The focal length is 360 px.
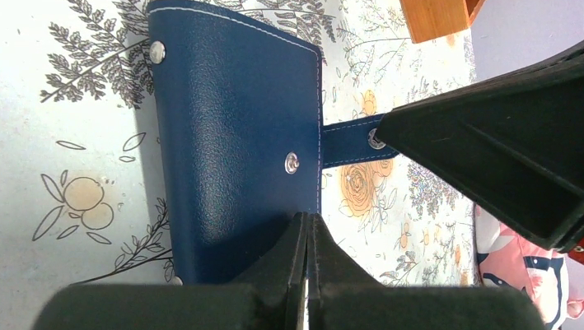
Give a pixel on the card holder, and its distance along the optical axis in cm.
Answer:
(235, 139), 12.1 cm

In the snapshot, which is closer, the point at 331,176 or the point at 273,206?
the point at 273,206

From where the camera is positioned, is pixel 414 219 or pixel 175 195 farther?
pixel 414 219

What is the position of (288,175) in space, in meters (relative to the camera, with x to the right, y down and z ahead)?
(-0.001, 0.004, 0.144)

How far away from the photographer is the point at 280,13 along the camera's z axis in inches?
6.99

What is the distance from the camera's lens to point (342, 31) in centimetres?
22.1

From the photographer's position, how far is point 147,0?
12.5cm

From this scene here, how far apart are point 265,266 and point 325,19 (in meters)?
0.165

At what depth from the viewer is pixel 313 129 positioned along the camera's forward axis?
15.6 cm

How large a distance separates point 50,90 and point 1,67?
0.036 ft

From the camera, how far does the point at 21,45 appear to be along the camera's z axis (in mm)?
97

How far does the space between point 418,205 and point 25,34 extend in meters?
0.270

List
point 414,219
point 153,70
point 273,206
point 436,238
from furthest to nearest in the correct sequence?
point 436,238 > point 414,219 > point 273,206 > point 153,70

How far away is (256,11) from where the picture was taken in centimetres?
16.5

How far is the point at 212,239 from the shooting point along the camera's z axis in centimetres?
11.4

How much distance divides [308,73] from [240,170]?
0.056 meters

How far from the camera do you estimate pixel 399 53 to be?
0.288m

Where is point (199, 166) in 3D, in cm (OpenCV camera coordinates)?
(-2.8, 0.1, 11.1)
